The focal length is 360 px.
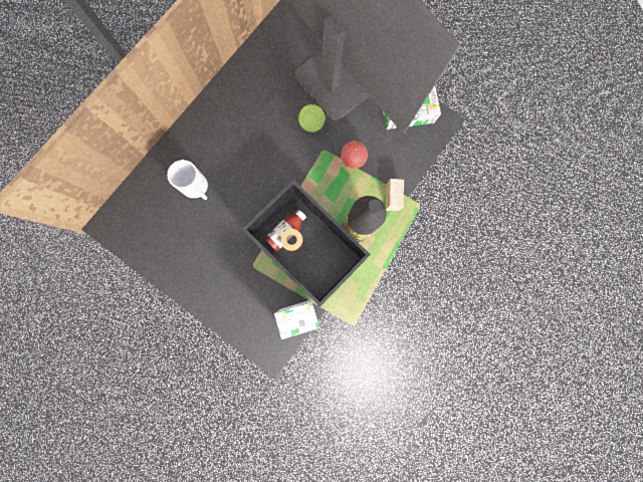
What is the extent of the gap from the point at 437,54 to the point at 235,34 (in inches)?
27.86

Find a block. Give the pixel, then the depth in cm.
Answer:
(395,195), 107.4 cm

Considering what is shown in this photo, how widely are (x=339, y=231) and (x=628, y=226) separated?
6.173 ft

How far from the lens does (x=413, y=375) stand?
5.952 feet

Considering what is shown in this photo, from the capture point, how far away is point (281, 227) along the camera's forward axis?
105.0 cm

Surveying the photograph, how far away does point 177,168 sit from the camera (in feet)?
3.412

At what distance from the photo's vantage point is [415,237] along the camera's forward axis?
1.907 m

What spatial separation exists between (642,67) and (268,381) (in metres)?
2.750

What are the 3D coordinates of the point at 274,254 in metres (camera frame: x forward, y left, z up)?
(1.090, 0.142, -0.041)

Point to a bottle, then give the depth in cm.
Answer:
(282, 228), 104.8 cm

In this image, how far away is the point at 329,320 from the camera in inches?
72.11

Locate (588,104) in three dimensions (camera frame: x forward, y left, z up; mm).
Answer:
(2049, -1522, 777)

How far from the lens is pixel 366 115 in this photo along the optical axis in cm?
116.7

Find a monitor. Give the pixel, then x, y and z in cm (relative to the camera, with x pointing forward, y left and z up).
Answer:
(375, 54), at (86.7, -13.0, 45.0)

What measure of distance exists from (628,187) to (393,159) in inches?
66.87

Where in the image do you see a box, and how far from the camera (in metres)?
[296, 319], 0.888 metres

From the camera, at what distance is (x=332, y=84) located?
3.640 feet

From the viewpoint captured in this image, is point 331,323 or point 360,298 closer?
point 360,298

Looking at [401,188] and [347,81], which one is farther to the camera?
[347,81]

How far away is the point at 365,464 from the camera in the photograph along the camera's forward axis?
175.0 cm

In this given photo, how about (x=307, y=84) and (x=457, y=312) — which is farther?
(x=457, y=312)
